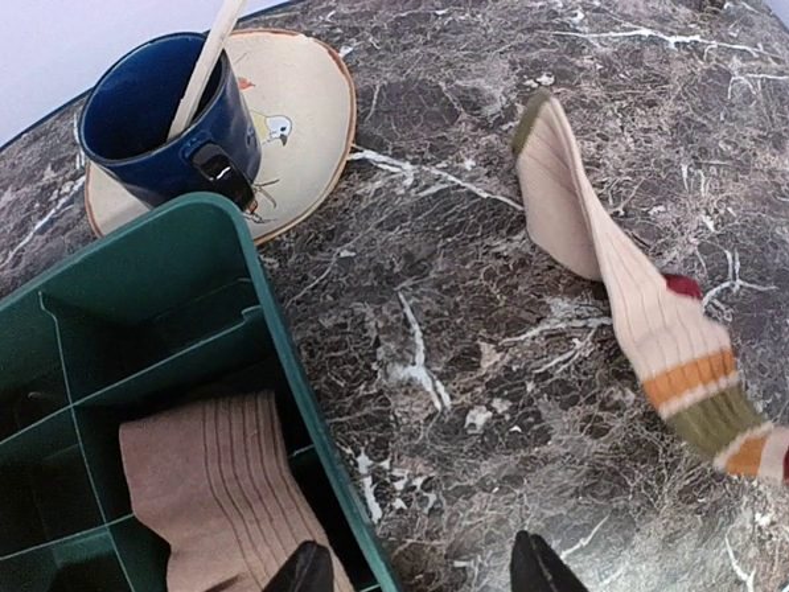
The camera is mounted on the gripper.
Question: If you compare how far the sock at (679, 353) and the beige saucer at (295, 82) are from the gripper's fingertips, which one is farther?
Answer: the beige saucer

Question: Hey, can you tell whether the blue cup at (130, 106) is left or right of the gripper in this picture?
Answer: left

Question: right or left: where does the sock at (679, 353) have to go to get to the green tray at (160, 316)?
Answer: left

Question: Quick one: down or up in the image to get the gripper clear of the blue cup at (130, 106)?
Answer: down

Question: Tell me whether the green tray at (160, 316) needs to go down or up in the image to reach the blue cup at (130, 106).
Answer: up

